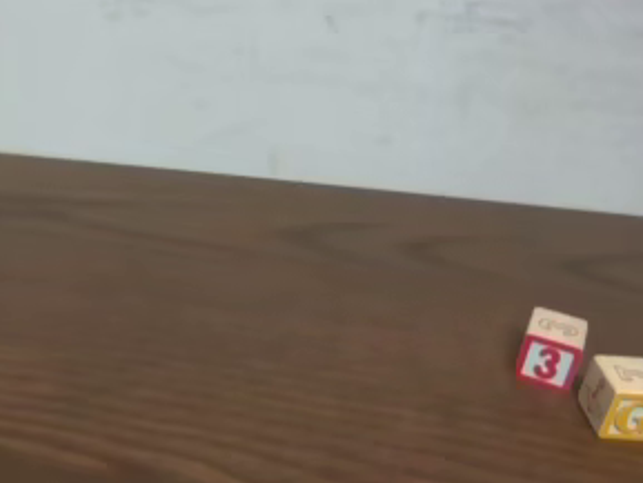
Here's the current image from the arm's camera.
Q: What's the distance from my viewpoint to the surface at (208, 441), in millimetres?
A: The surface at (208, 441) sits 334 mm from the camera.
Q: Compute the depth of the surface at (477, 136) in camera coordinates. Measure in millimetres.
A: In this image, the depth of the surface at (477, 136) is roughly 594 mm.
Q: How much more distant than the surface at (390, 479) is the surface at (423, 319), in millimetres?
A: The depth gap between the surface at (390, 479) and the farther surface at (423, 319) is 123 mm.
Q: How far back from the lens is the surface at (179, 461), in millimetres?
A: Seen from the camera, the surface at (179, 461) lies at a depth of 320 mm.
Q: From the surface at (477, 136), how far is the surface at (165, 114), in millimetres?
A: In the real scene, the surface at (477, 136) and the surface at (165, 114) are separated by 251 mm, point to point.
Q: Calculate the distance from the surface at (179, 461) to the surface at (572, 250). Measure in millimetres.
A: The surface at (179, 461) and the surface at (572, 250) sit about 353 mm from each other.
